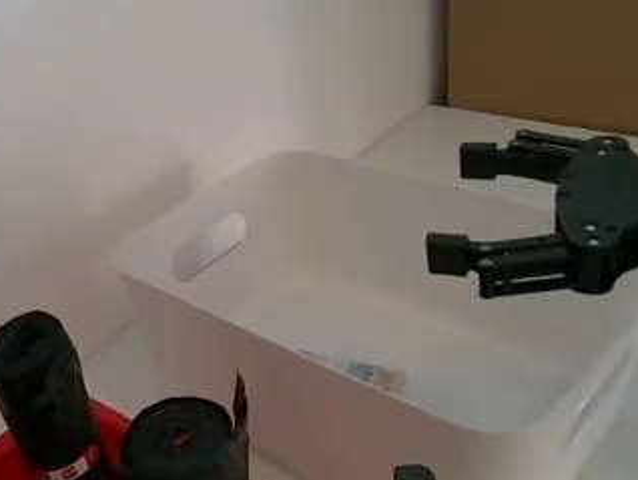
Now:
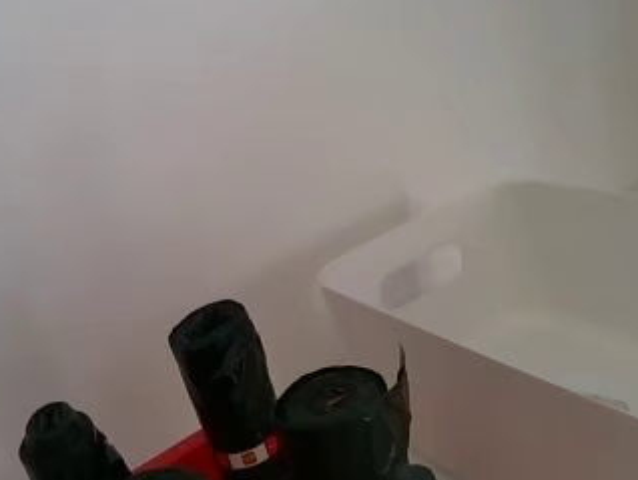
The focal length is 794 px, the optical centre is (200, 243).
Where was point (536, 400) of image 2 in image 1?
[345, 395]
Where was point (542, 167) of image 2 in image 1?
[307, 125]
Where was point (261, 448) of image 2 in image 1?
[81, 462]
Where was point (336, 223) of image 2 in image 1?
[122, 193]
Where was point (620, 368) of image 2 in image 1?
[387, 328]
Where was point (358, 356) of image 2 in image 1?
[157, 338]
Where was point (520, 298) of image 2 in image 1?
[296, 260]
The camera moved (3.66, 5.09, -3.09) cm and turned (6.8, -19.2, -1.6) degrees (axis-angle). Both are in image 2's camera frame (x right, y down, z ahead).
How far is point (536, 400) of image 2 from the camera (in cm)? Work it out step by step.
Match in image 1: (345, 395)
Lens distortion: small
With the camera's turn undone = (345, 395) rotated by (-6.8, 19.2, 1.6) degrees = (654, 533)
Disparity in y = 533 - 400 = 133 px
Pixels from centre = 533 - 243 = 290 px
Depth = (focal length · move down - pixels from centre · move ahead) / disparity = (794 · 5.09 - 290 · (-3.09)) / 133 = (4041.46 - (-896.1)) / 133 = 4937.56 / 133 = 37.1 cm
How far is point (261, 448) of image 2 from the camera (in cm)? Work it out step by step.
Match in image 1: (81, 462)
Lens distortion: small
With the camera's turn undone = (81, 462) rotated by (-6.8, 19.2, 1.6) degrees = (343, 570)
Disparity in y = 570 - 448 = 122 px
Pixels from centre = 570 - 243 = 327 px
Depth = (focal length · move down - pixels from centre · move ahead) / disparity = (794 · 5.09 - 327 · (-3.09)) / 122 = (4041.46 - (-1010.43)) / 122 = 5051.89 / 122 = 41.4 cm
